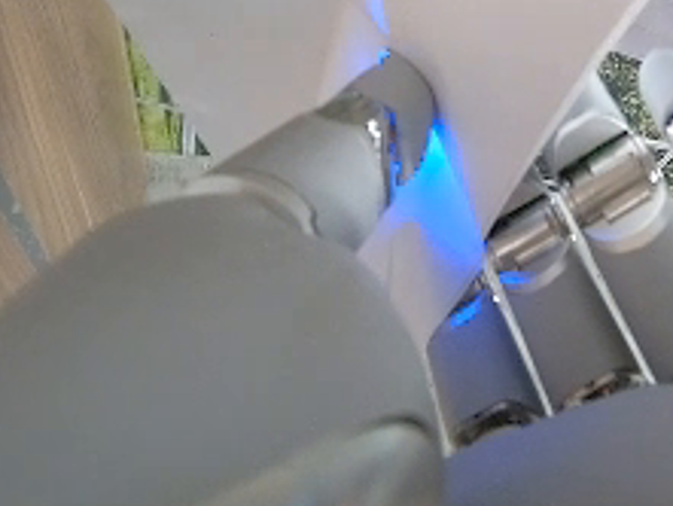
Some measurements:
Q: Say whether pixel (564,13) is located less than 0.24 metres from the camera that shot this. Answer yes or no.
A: yes
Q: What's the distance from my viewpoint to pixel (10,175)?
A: 0.517 metres or so.
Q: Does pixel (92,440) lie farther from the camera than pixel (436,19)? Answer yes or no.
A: no
